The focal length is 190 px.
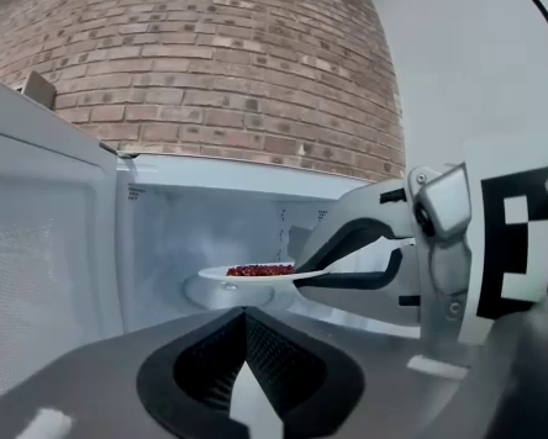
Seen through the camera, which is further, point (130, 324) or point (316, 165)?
point (316, 165)

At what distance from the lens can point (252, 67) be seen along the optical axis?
493mm

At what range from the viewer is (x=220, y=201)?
446 millimetres

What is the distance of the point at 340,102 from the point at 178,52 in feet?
1.870

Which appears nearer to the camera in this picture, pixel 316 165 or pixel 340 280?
pixel 340 280

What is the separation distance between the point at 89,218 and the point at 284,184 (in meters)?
0.192

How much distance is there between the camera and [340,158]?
61.6 centimetres

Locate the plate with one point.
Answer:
(237, 275)

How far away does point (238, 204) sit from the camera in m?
0.461

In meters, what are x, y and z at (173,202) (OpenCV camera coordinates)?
(-0.232, -0.039, 0.391)

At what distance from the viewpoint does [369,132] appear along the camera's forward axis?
0.654 m

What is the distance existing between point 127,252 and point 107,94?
557 millimetres

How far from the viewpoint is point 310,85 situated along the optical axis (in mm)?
561

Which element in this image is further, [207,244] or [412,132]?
[412,132]

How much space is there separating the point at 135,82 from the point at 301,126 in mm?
534

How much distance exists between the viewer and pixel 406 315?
0.096m

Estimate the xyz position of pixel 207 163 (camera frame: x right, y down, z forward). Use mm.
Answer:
(-68, -59, 181)

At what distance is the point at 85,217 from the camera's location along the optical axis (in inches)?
3.86
